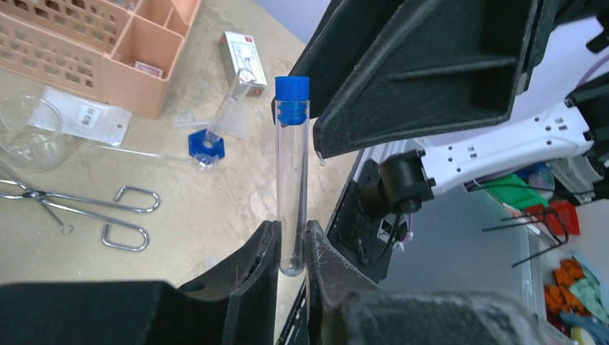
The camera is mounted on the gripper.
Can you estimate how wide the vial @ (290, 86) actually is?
0.012m
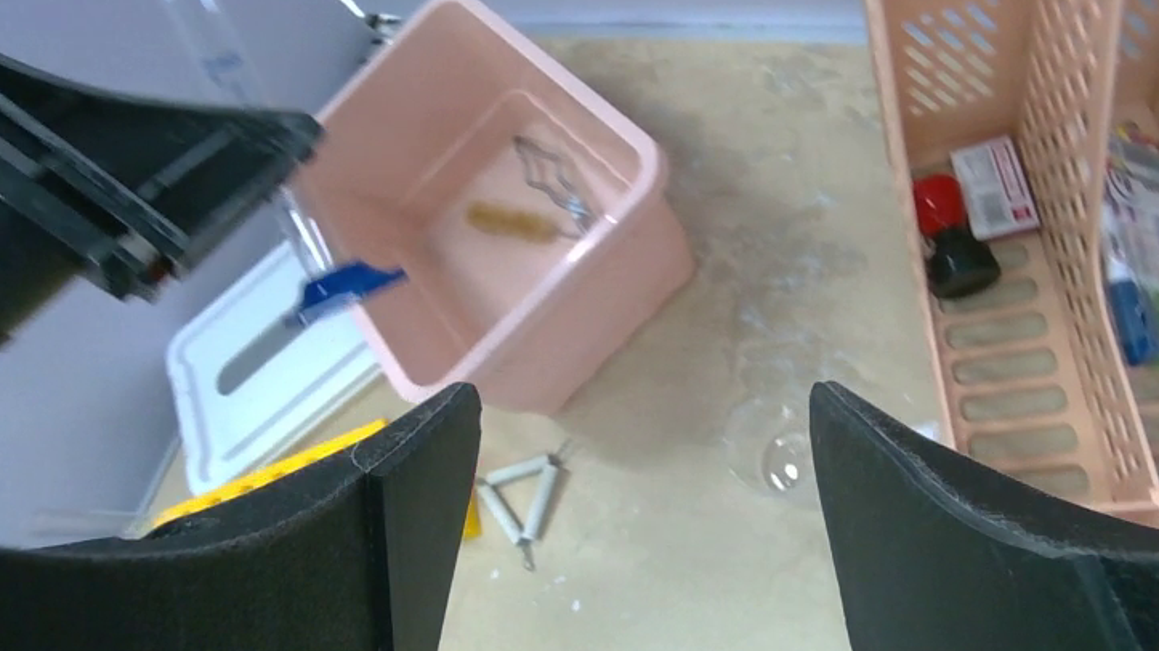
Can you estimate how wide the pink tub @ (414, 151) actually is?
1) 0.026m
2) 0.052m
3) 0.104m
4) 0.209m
4) 0.209m
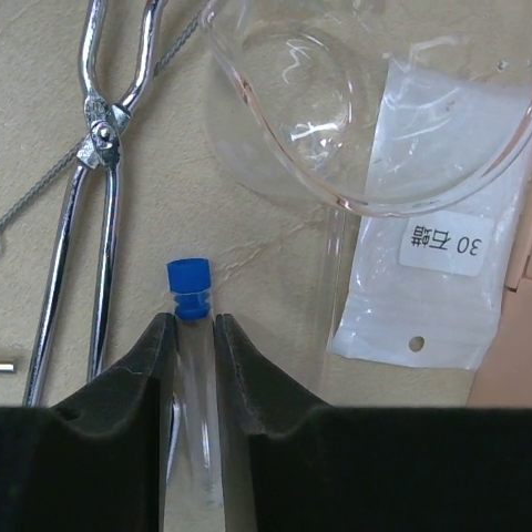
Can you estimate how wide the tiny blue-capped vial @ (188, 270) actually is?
0.011m
